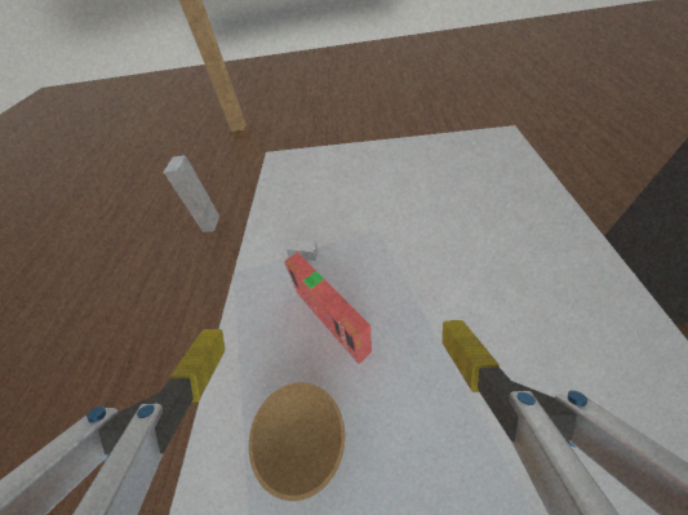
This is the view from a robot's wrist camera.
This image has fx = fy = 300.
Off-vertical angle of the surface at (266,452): 37 deg
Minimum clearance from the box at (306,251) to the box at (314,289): 5.5 cm
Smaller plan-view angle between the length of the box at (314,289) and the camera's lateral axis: 49 deg
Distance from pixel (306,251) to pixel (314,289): 15.6 cm
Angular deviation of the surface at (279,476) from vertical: 37 deg
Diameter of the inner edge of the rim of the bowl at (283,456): 11.5 cm
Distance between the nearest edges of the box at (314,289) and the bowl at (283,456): 6.7 cm
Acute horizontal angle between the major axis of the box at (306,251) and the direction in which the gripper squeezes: 14 deg
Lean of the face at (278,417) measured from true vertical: 41 deg
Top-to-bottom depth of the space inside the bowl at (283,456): 4.4 cm
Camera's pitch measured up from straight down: 37 deg
